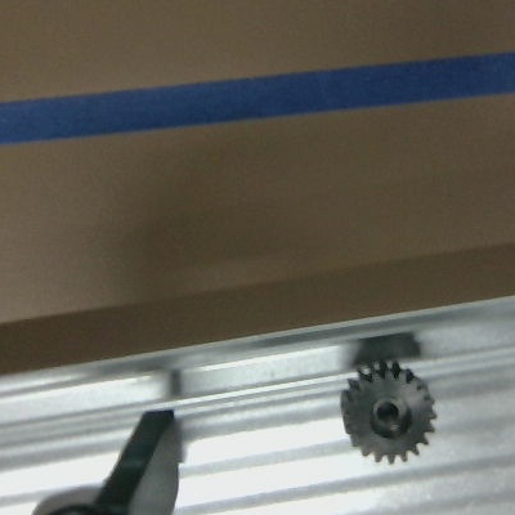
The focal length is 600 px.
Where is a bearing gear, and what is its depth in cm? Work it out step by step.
Position in the image: (389, 412)
Endpoints: (379, 363), (396, 456)
Size in the image = √((396 - 379)² + (456 - 363)²) = 95 px
True size ≈ 2.1 cm
Depth = focal length × true size / size in the image = 600 × 2.1 / 95 = 13.3 cm
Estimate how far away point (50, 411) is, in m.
0.15
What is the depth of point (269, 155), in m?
0.15
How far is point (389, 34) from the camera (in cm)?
14.6
